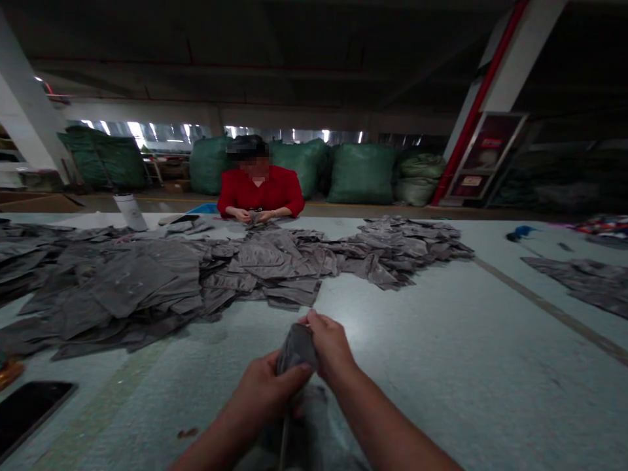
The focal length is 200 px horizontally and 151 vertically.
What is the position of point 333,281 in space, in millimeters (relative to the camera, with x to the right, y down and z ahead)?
(60, 184, 619)

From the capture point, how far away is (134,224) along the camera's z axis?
3.080 feet

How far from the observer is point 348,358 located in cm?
28.1

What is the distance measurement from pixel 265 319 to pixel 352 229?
76.8cm

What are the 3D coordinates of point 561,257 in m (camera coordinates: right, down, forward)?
(1.073, 0.124, 0.879)

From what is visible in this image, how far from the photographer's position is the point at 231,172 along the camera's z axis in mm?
1098

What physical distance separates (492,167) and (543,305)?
5.825 meters

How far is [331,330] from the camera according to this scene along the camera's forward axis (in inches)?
12.44

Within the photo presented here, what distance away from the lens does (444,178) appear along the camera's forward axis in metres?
4.493

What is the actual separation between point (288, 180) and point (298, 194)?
12.2 centimetres

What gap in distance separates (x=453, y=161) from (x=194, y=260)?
17.923ft

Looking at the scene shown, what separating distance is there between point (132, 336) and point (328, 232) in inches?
30.83

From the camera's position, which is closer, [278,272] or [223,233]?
[278,272]

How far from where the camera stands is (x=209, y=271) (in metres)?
0.514

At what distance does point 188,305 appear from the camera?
16.39 inches

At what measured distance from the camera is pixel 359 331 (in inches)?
17.76

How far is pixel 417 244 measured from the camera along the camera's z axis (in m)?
0.743

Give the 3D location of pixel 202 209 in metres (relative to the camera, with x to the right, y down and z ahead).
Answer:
(-1.197, -0.378, 2.116)

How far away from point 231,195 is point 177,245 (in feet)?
2.373
